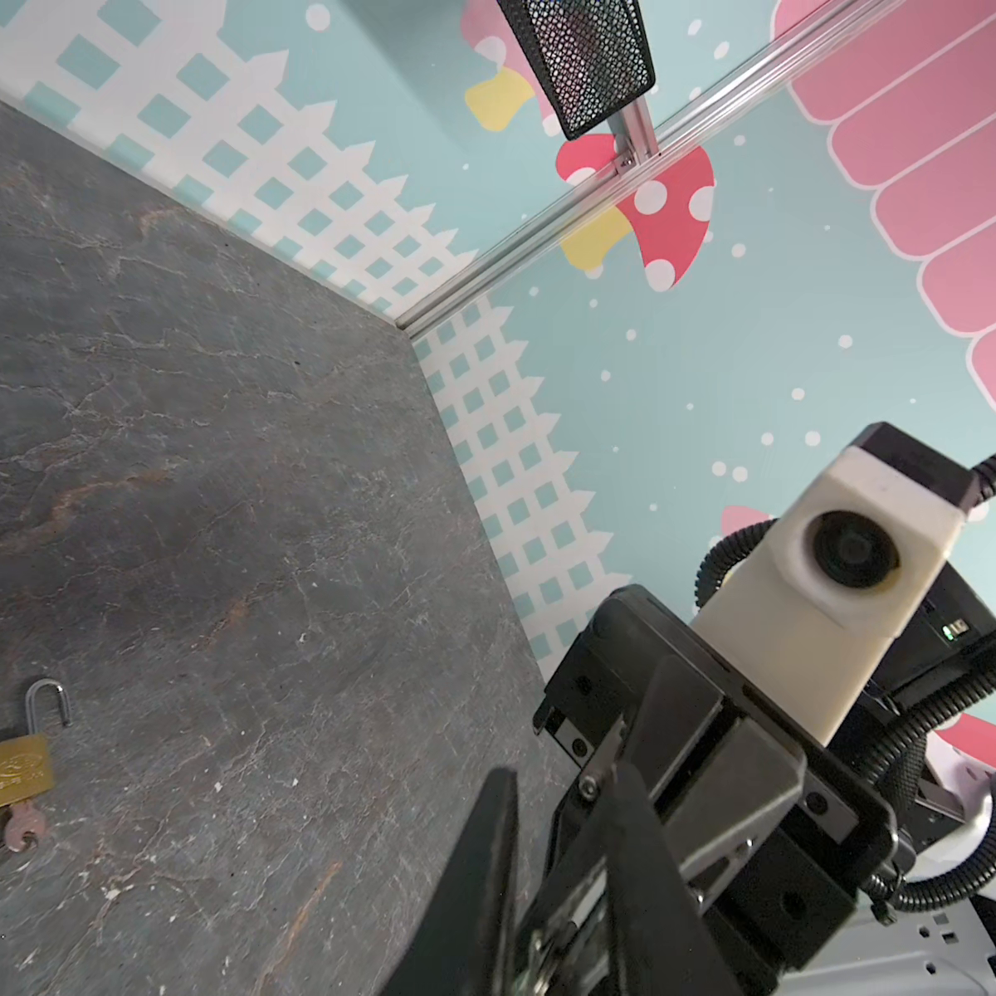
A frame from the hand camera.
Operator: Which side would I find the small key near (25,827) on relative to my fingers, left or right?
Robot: Left.
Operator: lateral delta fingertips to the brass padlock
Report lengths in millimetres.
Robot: 233 millimetres left.
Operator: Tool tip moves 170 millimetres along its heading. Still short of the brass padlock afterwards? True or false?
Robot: False.
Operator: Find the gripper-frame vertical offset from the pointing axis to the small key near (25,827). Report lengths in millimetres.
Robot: 143 millimetres down.
